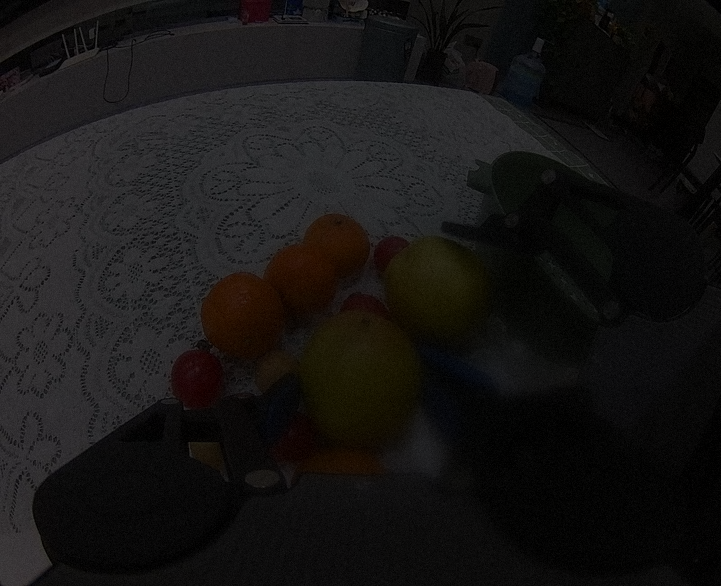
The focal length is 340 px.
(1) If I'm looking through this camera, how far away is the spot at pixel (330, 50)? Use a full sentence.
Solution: The distance from the camera to the spot at pixel (330, 50) is 134.9 centimetres.
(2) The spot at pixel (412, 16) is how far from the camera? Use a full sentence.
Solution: The distance from the camera to the spot at pixel (412, 16) comes out to 143.3 centimetres.
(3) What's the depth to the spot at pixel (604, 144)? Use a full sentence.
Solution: The camera is separated from the spot at pixel (604, 144) by 224.1 centimetres.
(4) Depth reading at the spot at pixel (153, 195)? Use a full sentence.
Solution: Looking through the camera, the spot at pixel (153, 195) is about 25.1 centimetres away.
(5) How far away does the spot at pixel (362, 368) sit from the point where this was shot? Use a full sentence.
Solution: The image puts the spot at pixel (362, 368) at a depth of 12.4 centimetres.
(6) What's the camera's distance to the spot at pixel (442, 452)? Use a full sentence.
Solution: The spot at pixel (442, 452) appears at a camera distance of 18.1 centimetres.
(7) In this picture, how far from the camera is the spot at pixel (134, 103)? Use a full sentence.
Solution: The z-distance from the camera to the spot at pixel (134, 103) is 108.0 centimetres.
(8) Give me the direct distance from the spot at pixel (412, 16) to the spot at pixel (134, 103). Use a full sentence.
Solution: The distance separating the spot at pixel (412, 16) and the spot at pixel (134, 103) is roughly 158.4 centimetres.
